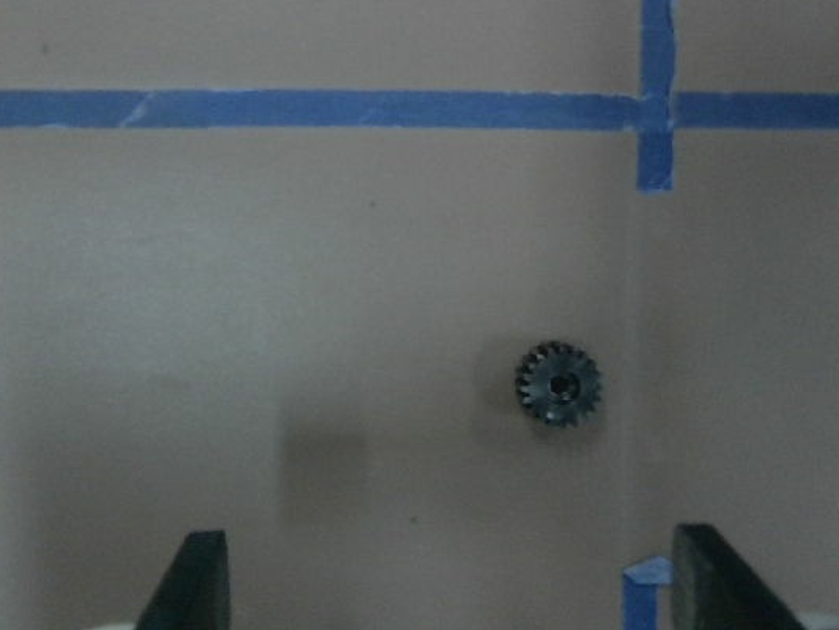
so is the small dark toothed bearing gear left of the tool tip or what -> No
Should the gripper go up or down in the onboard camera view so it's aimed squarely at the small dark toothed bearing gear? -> up
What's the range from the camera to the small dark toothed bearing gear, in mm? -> 196
